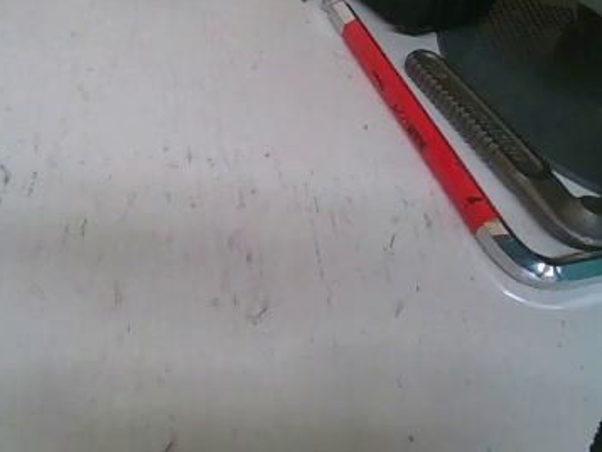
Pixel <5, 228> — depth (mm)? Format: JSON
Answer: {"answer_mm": 196}
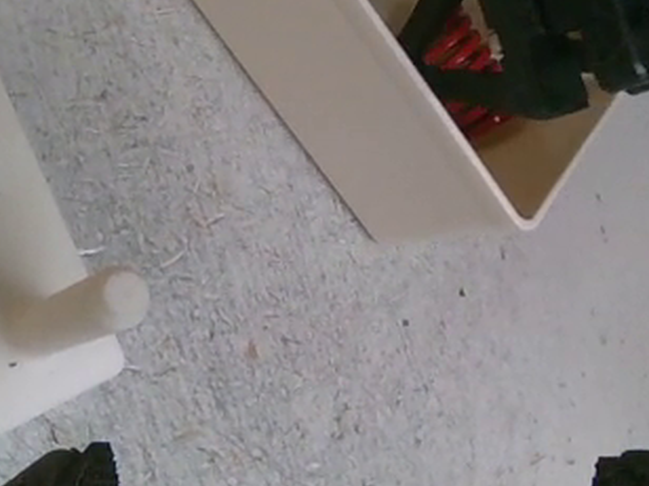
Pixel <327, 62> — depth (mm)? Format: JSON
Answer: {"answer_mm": 263}
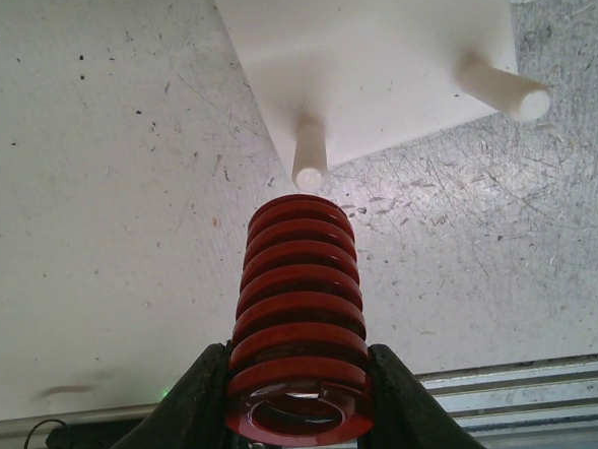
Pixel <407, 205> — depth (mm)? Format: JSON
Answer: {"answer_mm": 232}
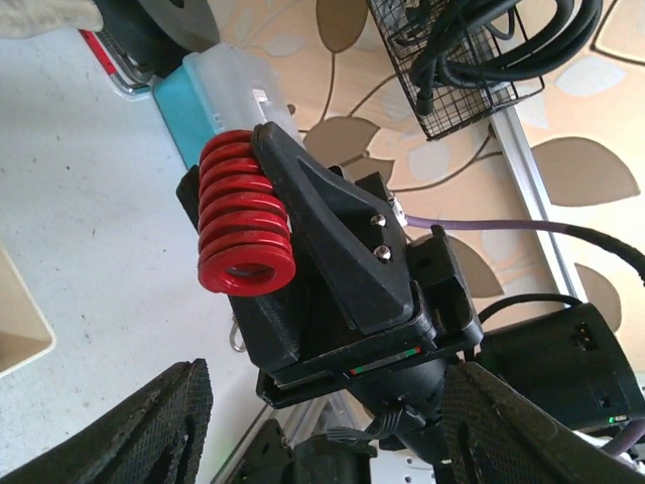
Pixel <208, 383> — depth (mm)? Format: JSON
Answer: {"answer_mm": 96}
